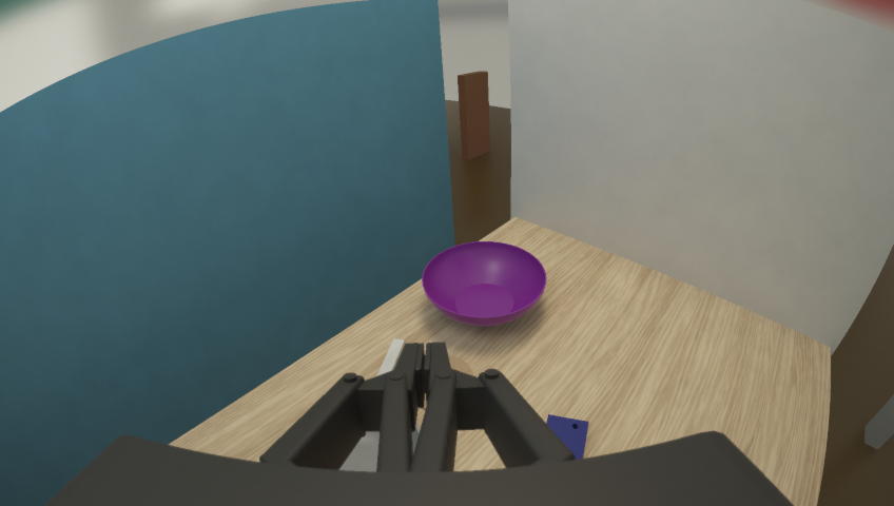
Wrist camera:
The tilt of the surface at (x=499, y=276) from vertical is 54 degrees.
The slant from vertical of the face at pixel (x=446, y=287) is 51 degrees.
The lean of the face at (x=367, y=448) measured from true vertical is 88 degrees.
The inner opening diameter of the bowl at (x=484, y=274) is 7.0 inches.
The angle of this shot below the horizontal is 34 degrees.
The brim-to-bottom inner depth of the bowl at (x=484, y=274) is 2.1 inches.
